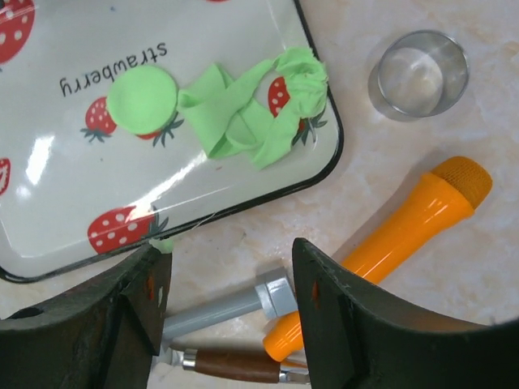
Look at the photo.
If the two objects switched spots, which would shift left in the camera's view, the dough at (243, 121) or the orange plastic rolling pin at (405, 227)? the orange plastic rolling pin
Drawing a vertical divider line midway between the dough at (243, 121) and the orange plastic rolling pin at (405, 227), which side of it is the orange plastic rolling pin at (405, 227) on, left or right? right
